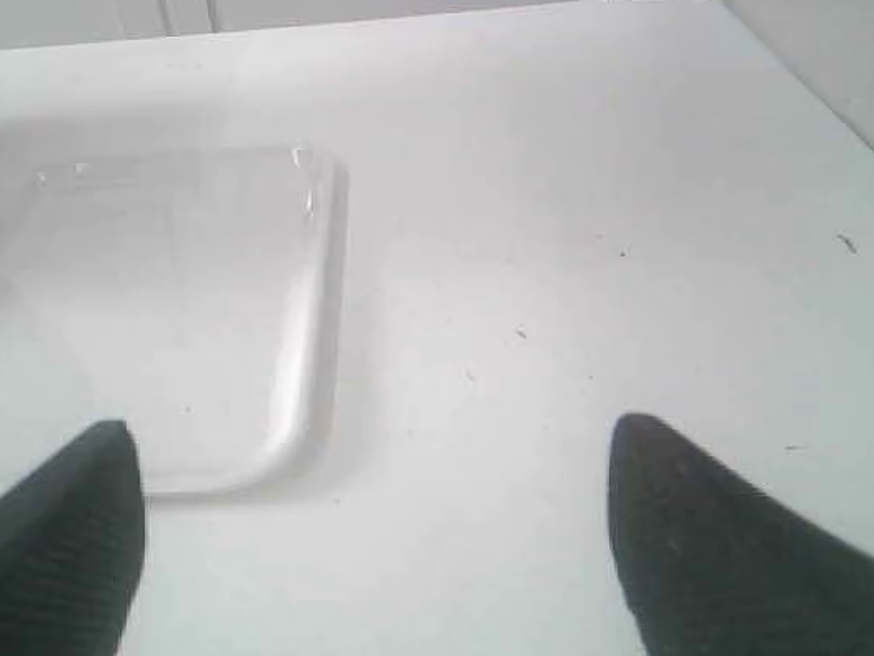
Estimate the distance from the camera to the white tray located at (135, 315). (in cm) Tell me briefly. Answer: The camera is 39.5 cm from the white tray.
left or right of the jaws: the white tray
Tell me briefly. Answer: Left, as far as I can tell.
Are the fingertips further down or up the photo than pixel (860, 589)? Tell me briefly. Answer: In the photo, the fingertips appear further up.
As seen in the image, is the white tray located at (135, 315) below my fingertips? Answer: No.
